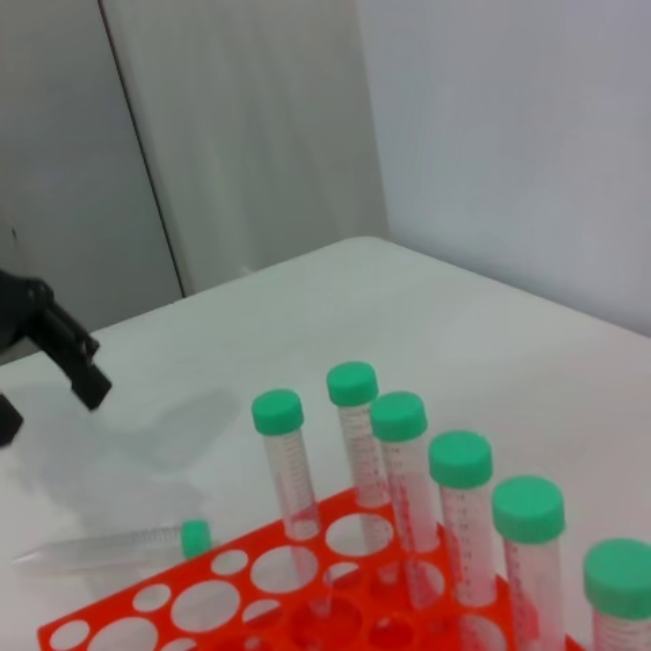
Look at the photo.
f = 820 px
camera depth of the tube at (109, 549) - 0.477 metres
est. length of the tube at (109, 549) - 0.116 metres
